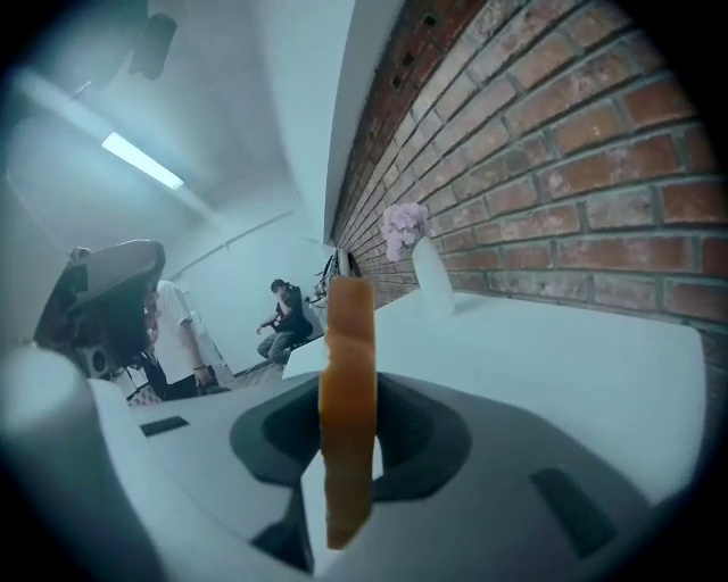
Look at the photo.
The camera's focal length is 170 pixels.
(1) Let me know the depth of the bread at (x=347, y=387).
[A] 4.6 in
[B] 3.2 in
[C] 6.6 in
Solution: B
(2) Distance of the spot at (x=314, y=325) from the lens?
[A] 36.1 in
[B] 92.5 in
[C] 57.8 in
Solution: B
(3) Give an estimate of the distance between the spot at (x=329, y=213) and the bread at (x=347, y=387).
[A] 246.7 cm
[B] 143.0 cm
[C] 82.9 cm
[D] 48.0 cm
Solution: B
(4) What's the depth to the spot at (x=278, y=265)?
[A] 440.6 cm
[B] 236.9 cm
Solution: B
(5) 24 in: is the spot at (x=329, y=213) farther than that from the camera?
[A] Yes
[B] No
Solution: A
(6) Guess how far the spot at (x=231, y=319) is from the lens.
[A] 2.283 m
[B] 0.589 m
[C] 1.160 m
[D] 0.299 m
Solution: A
